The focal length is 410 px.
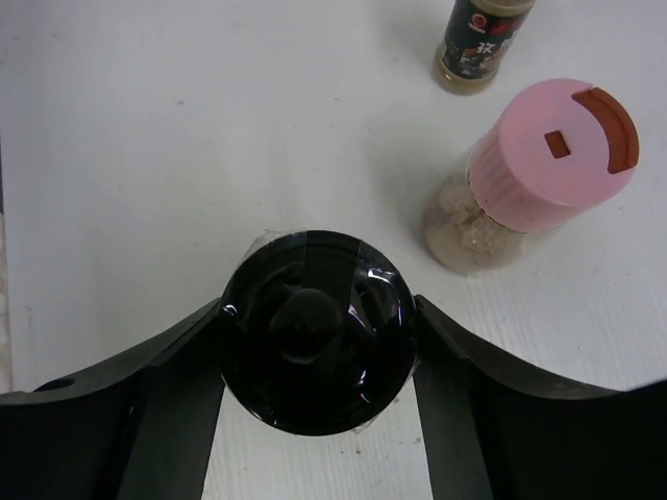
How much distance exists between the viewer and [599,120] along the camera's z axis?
13.6 centimetres

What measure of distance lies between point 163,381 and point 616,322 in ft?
0.781

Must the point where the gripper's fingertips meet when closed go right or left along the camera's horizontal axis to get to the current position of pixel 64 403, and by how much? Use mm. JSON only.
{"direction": "left", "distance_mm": 33}

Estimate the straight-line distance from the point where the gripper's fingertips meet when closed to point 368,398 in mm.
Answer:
40

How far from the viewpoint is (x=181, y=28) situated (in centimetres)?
26.9

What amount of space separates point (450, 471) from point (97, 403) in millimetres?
75

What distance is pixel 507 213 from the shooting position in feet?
0.493

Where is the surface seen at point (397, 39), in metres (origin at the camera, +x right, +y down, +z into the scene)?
(0.040, -0.138, 0.263)

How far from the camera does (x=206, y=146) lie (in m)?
0.252

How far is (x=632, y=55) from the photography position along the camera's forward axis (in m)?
0.257

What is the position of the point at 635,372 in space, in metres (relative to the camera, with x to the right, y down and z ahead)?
(0.163, 0.065, 0.221)

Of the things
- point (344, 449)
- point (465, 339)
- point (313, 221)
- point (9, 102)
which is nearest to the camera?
point (465, 339)

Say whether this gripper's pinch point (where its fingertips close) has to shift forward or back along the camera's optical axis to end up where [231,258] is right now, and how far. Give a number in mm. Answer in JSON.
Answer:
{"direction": "forward", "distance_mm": 89}

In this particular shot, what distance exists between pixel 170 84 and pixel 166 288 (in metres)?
0.130

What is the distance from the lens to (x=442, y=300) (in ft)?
0.757

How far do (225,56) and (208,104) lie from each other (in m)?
0.035

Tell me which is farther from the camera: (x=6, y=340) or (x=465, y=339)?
(x=6, y=340)

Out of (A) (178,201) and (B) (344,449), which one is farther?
(A) (178,201)

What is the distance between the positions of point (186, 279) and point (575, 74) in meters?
0.270

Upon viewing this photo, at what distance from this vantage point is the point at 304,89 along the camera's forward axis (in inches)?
10.15

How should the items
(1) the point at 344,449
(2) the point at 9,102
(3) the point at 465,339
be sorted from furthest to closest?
(2) the point at 9,102 → (1) the point at 344,449 → (3) the point at 465,339

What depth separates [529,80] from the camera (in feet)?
0.838

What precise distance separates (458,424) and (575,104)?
0.114 m

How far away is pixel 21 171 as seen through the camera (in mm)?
252

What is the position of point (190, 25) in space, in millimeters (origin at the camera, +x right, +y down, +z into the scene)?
(-96, -150, 269)

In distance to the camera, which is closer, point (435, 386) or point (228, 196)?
point (435, 386)

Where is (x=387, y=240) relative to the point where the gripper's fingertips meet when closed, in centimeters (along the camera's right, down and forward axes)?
(3.5, -2.7, 8.9)
